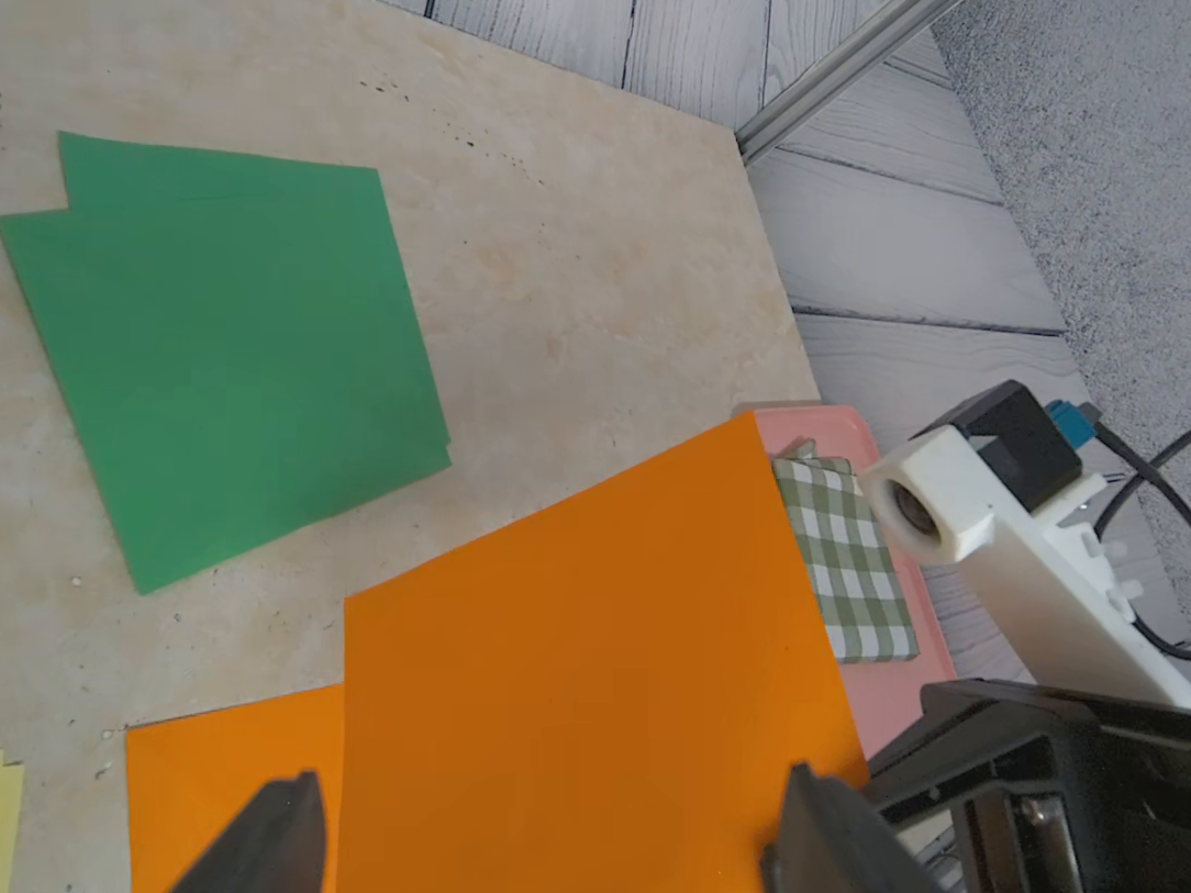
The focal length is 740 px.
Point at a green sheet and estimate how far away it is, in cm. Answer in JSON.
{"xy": [218, 294], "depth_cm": 41.4}
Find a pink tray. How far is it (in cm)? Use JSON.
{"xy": [789, 422], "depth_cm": 69.8}
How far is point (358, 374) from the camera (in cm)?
45.0
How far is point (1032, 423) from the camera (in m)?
0.189
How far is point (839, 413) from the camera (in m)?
0.755
